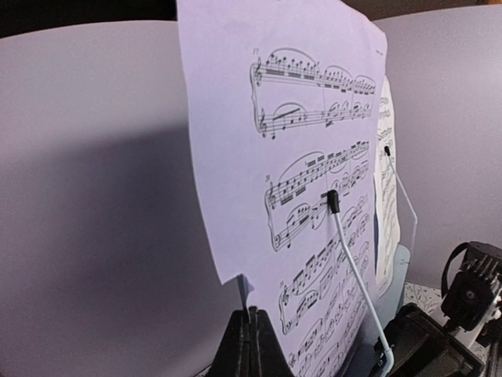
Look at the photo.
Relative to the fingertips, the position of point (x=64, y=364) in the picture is lower.
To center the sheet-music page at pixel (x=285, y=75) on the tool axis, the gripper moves 1.4cm right and 8.3cm up.
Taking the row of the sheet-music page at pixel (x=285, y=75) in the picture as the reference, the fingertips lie below it.
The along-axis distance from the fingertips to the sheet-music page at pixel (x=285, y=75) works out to 5.0cm.
